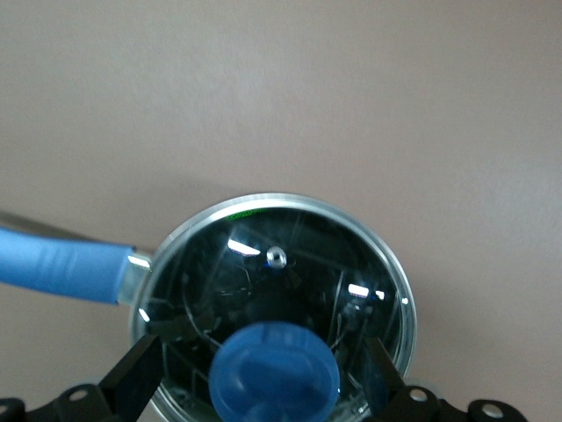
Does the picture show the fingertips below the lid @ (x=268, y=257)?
Yes.

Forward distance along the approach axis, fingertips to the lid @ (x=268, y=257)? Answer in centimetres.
Roughly 4.4 centimetres.

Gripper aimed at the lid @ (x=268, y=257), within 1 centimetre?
no

